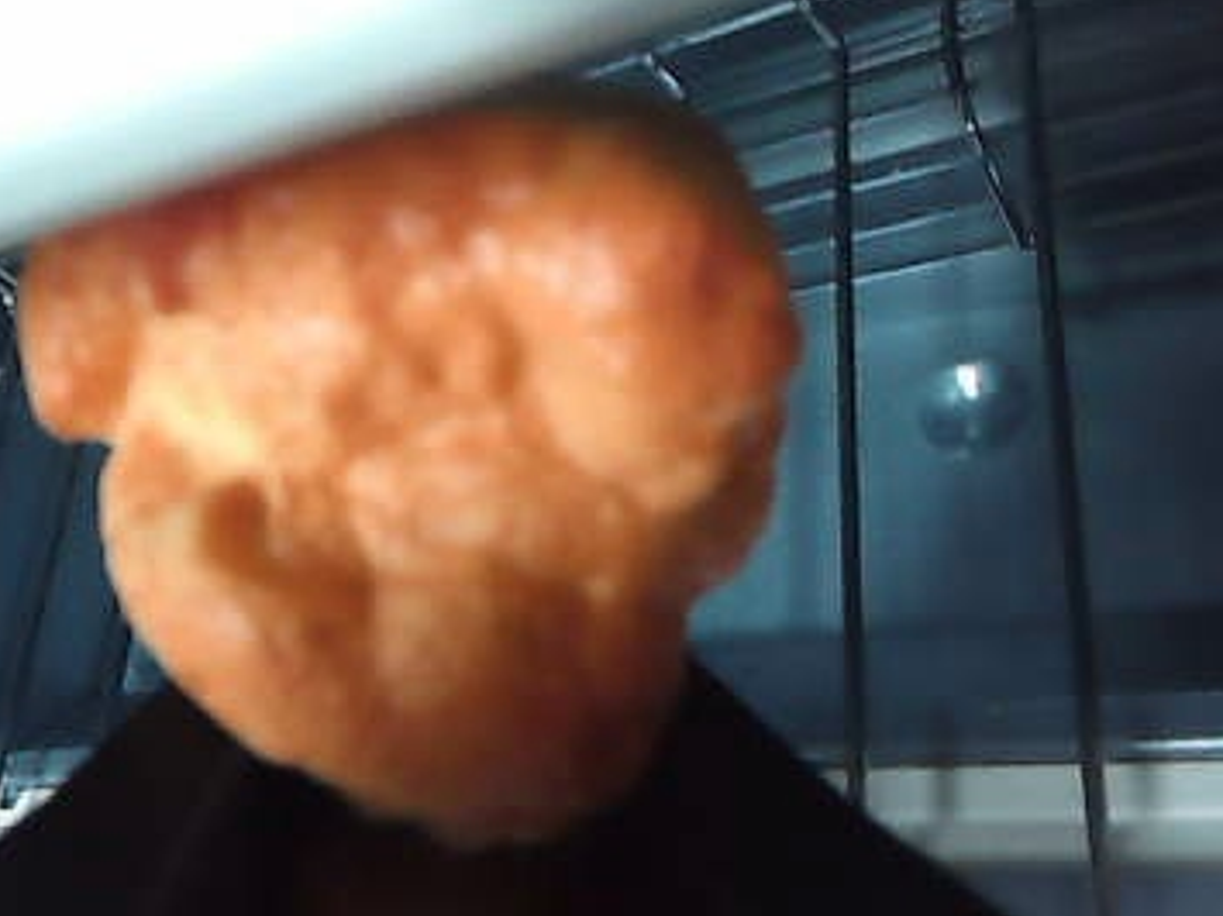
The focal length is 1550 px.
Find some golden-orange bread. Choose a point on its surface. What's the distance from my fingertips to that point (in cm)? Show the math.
Where the fingertips would meet: pixel (443, 622), depth ~ 12.3 cm
Golden-orange bread: pixel (428, 383), depth ~ 8.0 cm
Ahead = object depth - fingertip depth = 8.0 - 12.3 = -4.3 cm
Right of the fingertips ~ -0.1 cm
Down from the fingertips ~ -2.3 cm
Total distance = sqrt(ahead**2 + right**2 + down**2) = sqrt((-4.3)**2 + (-0.1)**2 + (-2.3)**2) = 4.9 cm
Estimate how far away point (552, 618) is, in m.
0.08
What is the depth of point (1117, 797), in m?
0.19
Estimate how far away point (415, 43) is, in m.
0.06
